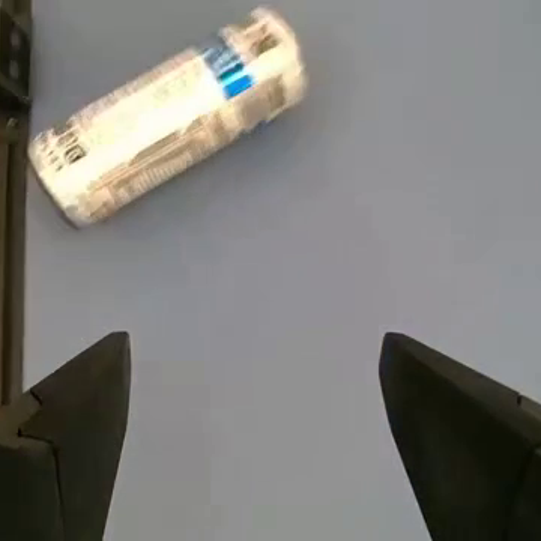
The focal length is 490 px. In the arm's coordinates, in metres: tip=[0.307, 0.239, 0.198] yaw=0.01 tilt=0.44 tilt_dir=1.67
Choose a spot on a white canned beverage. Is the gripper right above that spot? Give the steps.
White canned beverage: pixel (111, 129)
Where the gripper would land: (249, 328)
Gap right in the image ≈ -0.066 m
Gap up in the image ≈ 0.097 m
Image right, in the arm's axes = (cos(yaw), sin(yaw)) = (cos(0.01), sin(0.01)) = (1.000, 0.010)
Image up, in the arm's axes = (-sin(yaw), cos(yaw)) = (-0.010, 1.000)
Move = gap right * image right + gap up * image up = -0.066 * (1.000, 0.010) + 0.097 * (-0.010, 1.000) = (-0.067, 0.096) m
Goal = tip + move = (0.307, 0.239) + (-0.067, 0.096) = (0.240, 0.335) m
Distance to move = sqrt((-0.067)^2 + 0.096^2) = 0.117 m
Lined up (within 0.02 m)? 0.117 >= 0.02, so no
